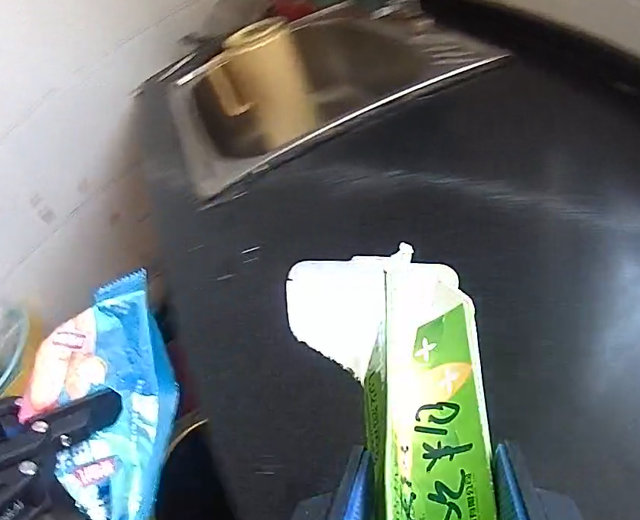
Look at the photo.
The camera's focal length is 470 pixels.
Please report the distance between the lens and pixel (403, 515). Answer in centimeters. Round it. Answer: Looks like 10 centimeters.
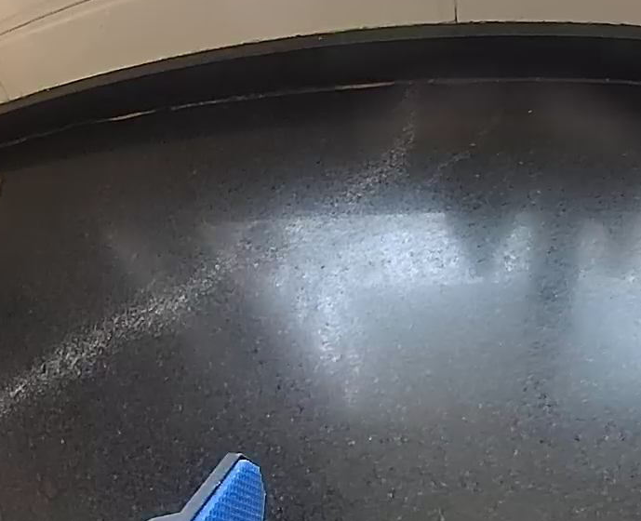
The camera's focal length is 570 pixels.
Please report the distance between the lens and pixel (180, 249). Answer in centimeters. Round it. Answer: Looks like 37 centimeters.
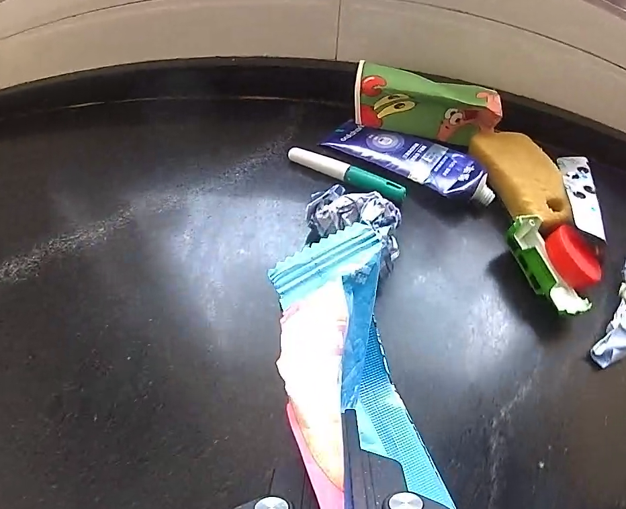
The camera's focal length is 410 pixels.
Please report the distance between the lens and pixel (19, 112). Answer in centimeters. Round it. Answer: Looks like 42 centimeters.
